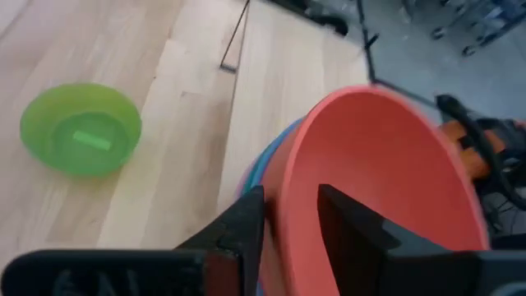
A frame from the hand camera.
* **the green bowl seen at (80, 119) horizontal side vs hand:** Left
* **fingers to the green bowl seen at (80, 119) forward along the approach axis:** 24cm
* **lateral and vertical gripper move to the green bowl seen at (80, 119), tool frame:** 25cm left / 3cm down
